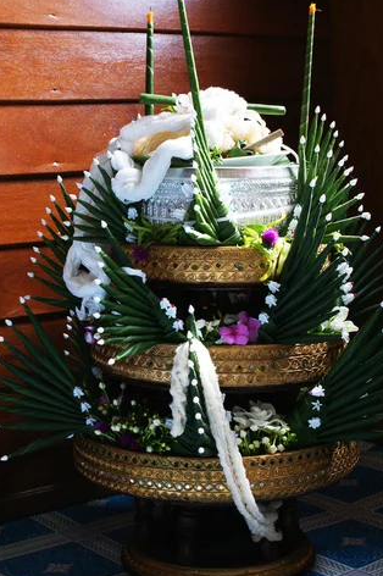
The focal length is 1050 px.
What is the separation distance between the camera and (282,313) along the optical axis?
231 cm

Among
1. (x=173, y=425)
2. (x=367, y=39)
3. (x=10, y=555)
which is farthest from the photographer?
(x=367, y=39)

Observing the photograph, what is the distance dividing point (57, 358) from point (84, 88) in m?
0.83

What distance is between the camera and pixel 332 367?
8.03ft

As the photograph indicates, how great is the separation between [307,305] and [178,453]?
0.44 metres

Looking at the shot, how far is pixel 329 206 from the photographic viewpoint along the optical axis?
95.1 inches

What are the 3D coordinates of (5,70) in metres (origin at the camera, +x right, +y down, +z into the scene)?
(-0.50, -0.59, 2.81)

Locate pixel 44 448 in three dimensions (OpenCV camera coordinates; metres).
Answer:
(-0.43, 0.46, 3.04)

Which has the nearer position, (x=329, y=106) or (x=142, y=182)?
(x=142, y=182)

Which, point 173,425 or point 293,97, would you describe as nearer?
point 173,425

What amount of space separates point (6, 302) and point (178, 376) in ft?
2.68

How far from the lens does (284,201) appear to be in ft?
7.88

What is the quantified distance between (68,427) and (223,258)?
602 mm

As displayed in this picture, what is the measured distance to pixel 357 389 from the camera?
2399mm

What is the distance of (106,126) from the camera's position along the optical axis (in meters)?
3.02

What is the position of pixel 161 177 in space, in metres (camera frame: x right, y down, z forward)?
(-0.07, -0.24, 2.29)

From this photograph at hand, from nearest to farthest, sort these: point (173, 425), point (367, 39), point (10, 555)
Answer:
point (173, 425)
point (10, 555)
point (367, 39)

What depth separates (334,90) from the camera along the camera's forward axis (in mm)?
3566

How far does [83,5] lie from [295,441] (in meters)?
1.38

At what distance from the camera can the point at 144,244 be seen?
2369 mm

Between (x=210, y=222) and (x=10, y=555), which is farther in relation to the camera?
(x=10, y=555)

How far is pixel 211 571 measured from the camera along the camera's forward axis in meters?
2.43

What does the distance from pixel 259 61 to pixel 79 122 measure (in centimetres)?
70
